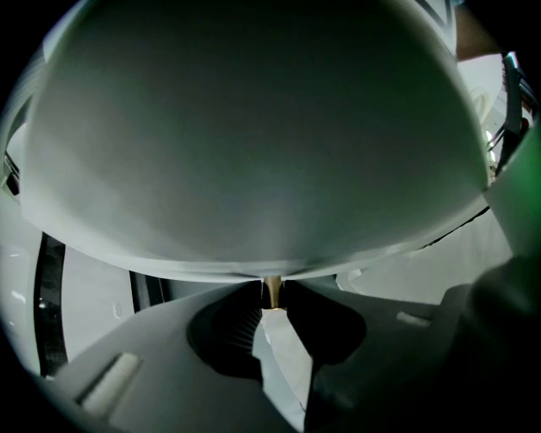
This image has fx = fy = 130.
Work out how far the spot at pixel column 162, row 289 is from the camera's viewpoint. It's 0.522 m away.
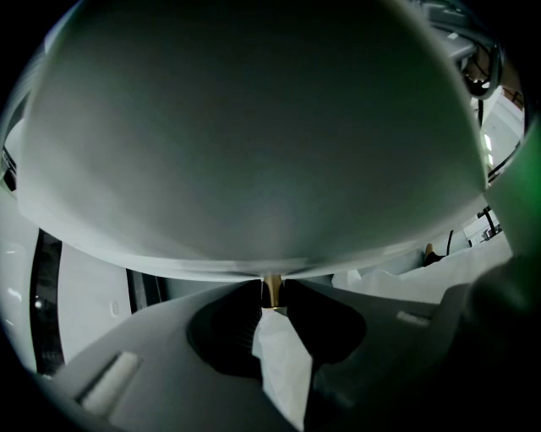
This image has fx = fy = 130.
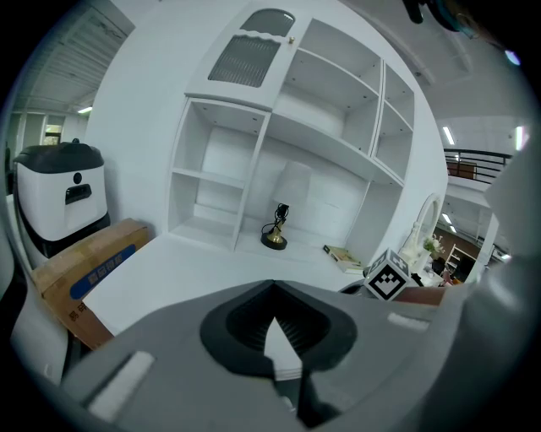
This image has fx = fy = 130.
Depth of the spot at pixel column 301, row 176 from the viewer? Approximately 0.474 m.
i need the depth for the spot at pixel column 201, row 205 About 0.612 m from the camera.
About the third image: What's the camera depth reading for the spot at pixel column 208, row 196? About 0.621 m from the camera.
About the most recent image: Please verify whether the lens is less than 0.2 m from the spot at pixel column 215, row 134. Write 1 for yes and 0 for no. 0
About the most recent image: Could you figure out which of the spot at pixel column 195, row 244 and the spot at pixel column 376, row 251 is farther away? The farther one is the spot at pixel column 376, row 251.
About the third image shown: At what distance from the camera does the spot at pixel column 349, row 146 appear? Maybe 0.378 m.
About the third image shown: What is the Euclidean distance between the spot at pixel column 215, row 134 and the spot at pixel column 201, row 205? I'd say 0.367 m.
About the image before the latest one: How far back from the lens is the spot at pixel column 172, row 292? I'd say 0.532 m.
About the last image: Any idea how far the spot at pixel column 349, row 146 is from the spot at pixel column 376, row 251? About 0.542 m, straight-line.
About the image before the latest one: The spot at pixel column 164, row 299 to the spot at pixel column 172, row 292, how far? Straight line: 0.061 m.
